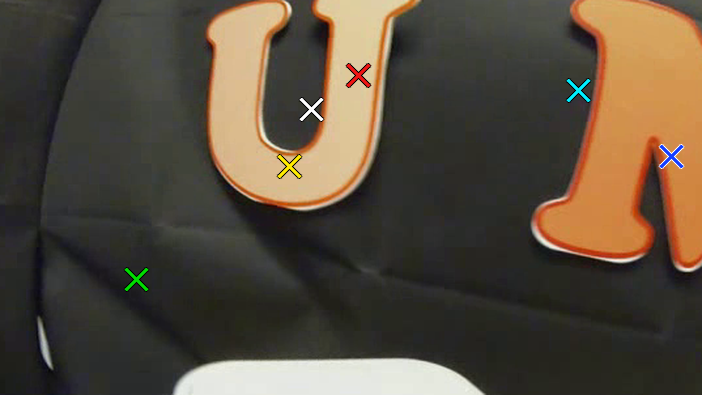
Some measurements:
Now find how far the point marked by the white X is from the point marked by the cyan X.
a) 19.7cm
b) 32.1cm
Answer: b
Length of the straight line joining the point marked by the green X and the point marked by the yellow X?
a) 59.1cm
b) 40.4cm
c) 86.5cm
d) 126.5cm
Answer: b
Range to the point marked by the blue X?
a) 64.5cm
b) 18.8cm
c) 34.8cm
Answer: c
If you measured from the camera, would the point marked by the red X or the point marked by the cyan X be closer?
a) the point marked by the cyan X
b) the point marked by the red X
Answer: a
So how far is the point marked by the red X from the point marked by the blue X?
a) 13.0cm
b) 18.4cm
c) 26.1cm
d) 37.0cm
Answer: d
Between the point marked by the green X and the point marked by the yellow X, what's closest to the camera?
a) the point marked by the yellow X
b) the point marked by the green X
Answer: a
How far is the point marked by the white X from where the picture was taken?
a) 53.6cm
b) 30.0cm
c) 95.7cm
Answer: a
